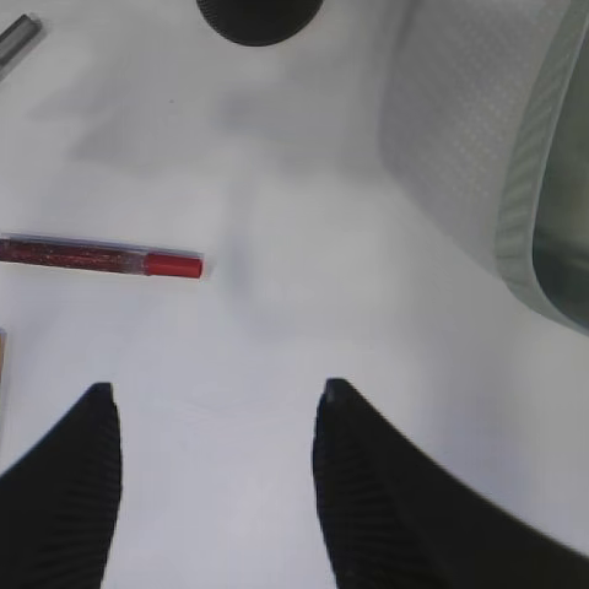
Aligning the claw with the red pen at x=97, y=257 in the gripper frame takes 6.6cm left and 6.7cm down.
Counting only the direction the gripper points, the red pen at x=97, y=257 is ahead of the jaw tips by 23.2cm.
